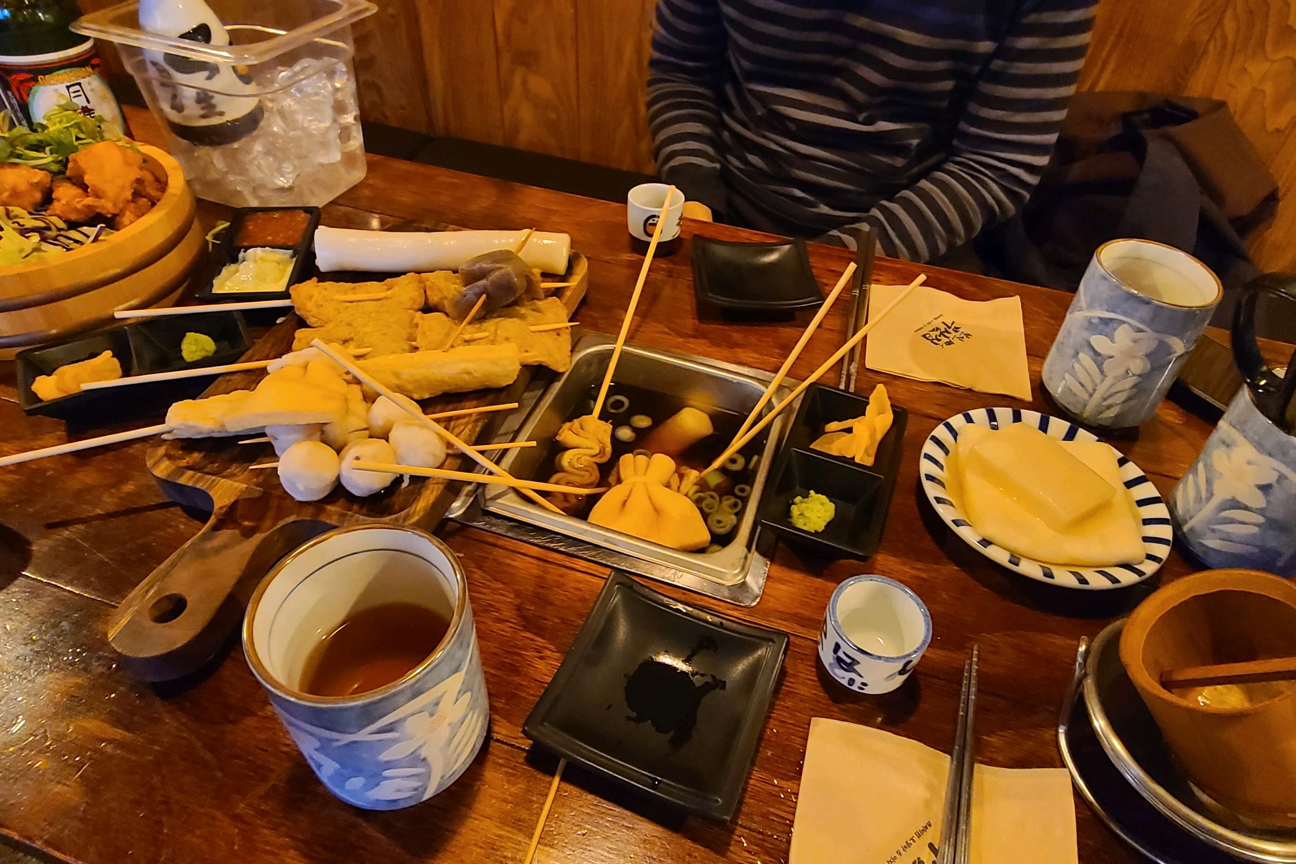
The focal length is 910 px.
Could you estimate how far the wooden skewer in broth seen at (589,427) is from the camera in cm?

52.3 centimeters

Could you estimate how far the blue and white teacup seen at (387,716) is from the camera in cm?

30.8 centimeters

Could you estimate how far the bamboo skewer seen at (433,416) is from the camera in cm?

48.4 centimeters

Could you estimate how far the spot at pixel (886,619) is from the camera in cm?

41.6 centimeters

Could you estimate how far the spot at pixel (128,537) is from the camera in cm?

44.2 centimeters

